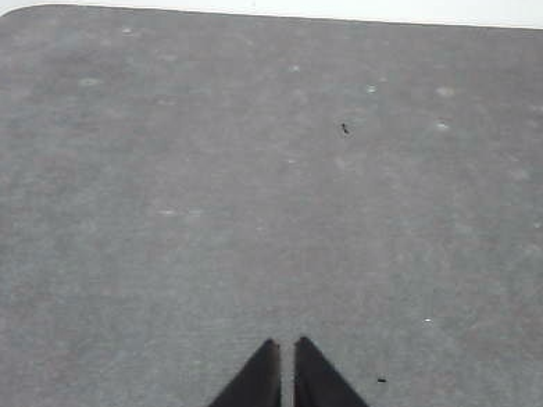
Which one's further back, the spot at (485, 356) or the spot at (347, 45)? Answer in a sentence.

The spot at (347, 45) is the farther one.

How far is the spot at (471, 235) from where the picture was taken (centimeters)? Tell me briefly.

Estimated at 36.2cm.

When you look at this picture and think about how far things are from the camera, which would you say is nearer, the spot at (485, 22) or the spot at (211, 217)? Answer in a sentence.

The spot at (211, 217) is closest.

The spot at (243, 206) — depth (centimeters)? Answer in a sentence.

I'd estimate 38.0cm.

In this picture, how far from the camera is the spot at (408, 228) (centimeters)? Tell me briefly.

Roughly 36.7cm from the viewpoint.

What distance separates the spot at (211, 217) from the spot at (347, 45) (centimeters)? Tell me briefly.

33.5cm

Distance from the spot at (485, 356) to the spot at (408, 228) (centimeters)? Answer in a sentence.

They're about 10.1cm apart.

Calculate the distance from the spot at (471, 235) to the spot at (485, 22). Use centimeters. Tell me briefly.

Around 42.8cm.

